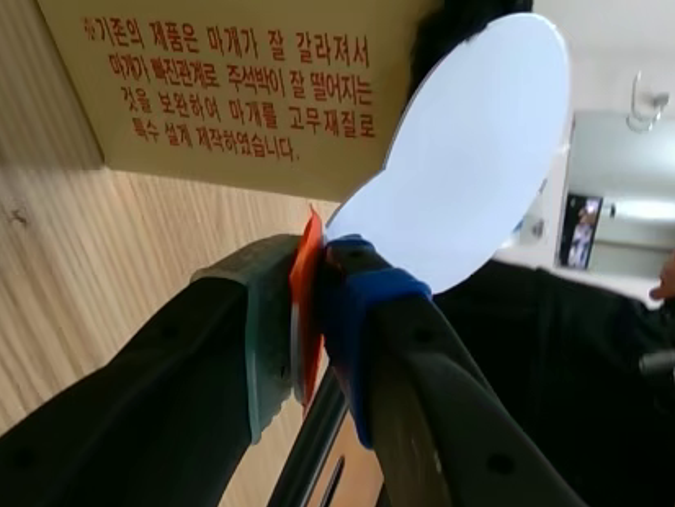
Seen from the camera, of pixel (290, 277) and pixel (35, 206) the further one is pixel (35, 206).
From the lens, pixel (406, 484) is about 3.1 inches away.
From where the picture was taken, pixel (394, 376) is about 3.4 inches away.
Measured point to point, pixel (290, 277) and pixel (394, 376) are 1.4 inches apart.
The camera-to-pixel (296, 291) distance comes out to 4.5 inches.
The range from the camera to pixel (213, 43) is 5.7 inches.
